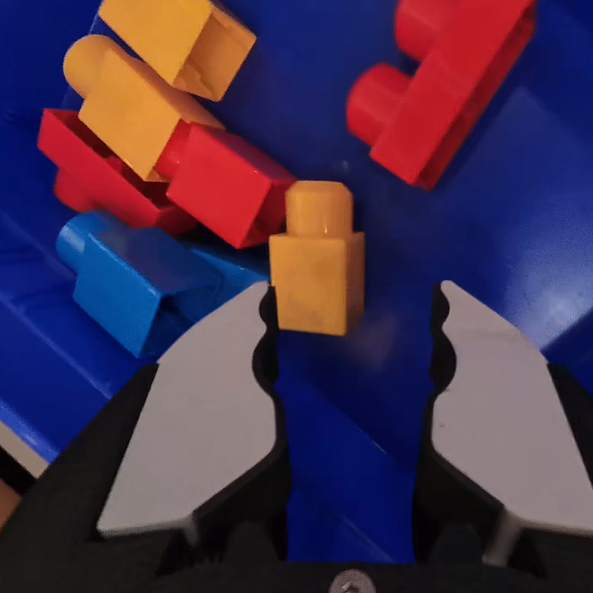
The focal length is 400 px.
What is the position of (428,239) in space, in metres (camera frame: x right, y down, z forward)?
(0.058, -0.024, 0.168)

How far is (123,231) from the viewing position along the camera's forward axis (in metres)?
0.169

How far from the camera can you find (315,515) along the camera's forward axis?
0.161 metres

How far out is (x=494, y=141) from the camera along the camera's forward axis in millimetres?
149

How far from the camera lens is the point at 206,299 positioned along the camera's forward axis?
0.177 m

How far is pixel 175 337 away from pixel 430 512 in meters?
0.132

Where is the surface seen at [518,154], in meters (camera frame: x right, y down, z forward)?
(0.086, -0.054, 0.147)

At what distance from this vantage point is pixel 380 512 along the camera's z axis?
0.175 metres

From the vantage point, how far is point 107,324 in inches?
6.48

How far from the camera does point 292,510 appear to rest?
0.158 meters

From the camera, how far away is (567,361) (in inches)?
6.12

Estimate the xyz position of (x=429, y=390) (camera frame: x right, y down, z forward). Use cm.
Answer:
(6.5, 4.6, 18.4)

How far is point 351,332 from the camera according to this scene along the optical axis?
193mm
